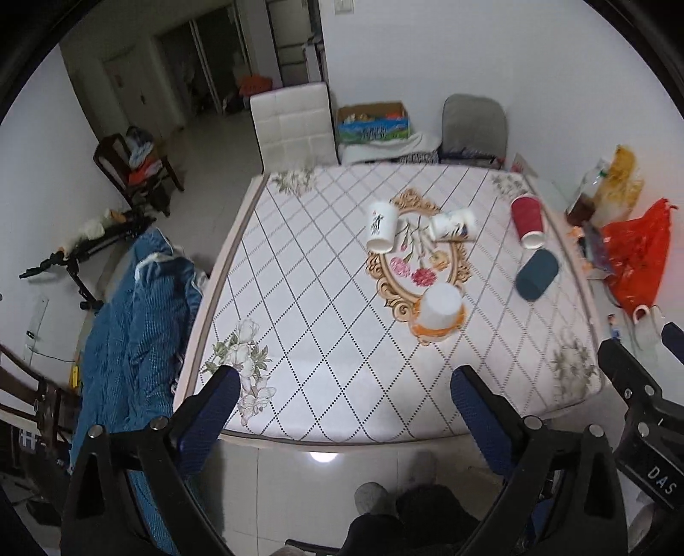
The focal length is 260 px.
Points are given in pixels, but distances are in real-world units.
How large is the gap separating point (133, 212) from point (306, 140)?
173.2 cm

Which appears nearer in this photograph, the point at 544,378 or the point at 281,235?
the point at 544,378

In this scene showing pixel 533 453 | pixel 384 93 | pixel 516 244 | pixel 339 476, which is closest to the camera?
pixel 533 453

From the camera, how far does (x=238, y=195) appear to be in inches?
74.36

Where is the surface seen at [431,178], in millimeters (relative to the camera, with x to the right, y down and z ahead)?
(242, -312, 653)

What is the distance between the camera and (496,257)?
496mm

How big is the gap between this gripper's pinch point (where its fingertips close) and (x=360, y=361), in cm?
29.4

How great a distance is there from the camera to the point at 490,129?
1.063m

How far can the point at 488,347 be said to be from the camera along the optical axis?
1.308 ft

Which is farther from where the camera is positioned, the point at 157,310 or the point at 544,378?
the point at 157,310

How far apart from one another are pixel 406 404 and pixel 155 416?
0.886 meters

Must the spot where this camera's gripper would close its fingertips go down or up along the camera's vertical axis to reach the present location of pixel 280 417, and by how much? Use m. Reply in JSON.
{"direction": "down", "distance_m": 0.166}

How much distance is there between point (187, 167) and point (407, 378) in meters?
3.145

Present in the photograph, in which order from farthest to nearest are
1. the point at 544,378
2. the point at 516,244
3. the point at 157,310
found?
1. the point at 157,310
2. the point at 516,244
3. the point at 544,378

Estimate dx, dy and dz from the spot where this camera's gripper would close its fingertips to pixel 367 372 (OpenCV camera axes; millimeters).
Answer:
(36, 95, 271)

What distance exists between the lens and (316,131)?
1.145 metres

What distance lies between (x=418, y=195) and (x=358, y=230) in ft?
0.648

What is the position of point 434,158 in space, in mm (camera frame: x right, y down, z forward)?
(446, -656, 1132)

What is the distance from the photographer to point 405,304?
46.0cm

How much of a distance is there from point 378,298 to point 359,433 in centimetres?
23.4

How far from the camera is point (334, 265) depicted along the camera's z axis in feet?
1.704

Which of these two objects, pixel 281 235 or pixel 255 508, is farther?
pixel 255 508

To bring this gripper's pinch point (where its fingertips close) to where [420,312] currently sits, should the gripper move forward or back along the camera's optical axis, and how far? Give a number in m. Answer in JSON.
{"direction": "forward", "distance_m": 0.261}

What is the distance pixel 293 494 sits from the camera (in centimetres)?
82.5

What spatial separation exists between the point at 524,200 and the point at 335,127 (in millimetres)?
1015

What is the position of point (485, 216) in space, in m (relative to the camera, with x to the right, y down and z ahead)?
(0.349, -0.182, 0.562)

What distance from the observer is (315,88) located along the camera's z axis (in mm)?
980
